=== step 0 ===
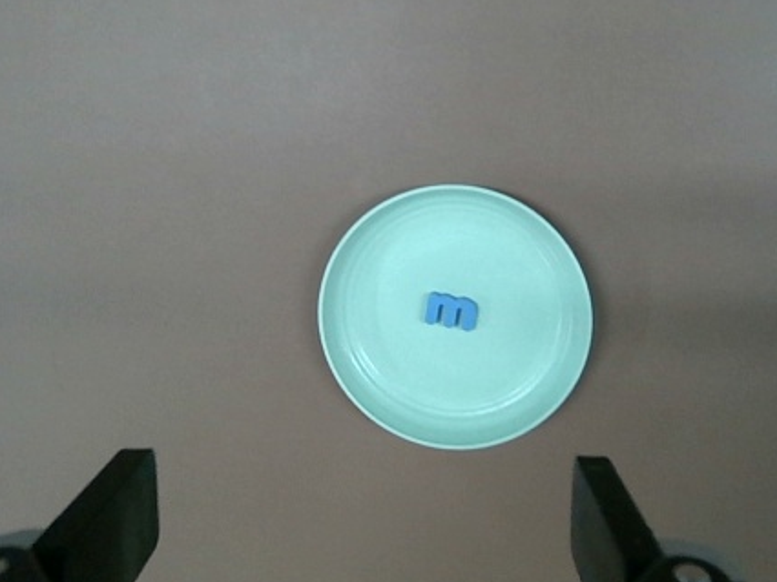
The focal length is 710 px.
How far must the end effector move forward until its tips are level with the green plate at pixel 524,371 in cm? The green plate at pixel 524,371: 36.3cm.
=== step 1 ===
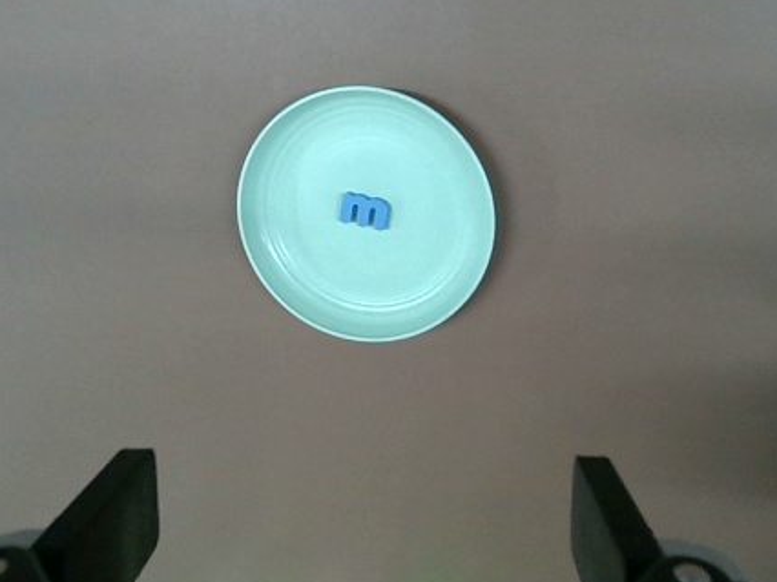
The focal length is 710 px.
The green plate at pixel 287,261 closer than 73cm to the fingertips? Yes.
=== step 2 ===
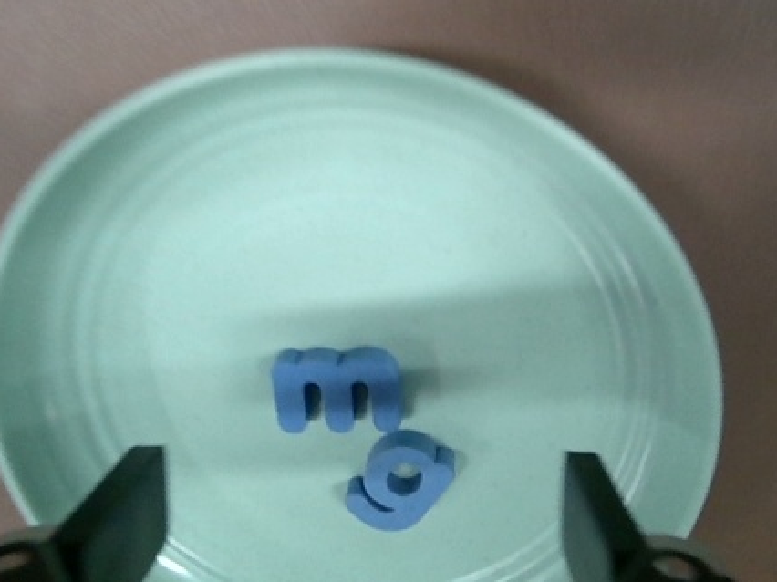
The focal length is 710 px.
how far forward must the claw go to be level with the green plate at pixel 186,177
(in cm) 3.3cm along the approach axis.
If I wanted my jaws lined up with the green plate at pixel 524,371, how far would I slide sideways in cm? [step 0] Something like 9.5cm right.
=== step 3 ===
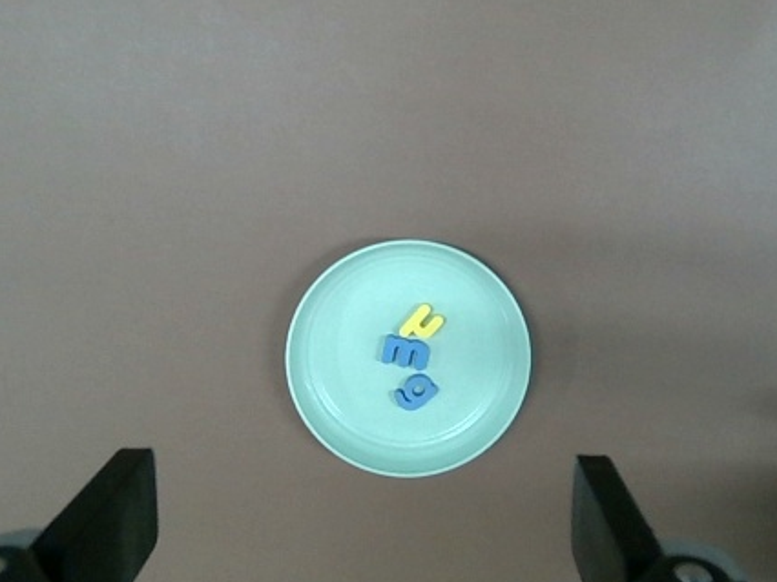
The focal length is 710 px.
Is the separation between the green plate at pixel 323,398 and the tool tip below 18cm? No.
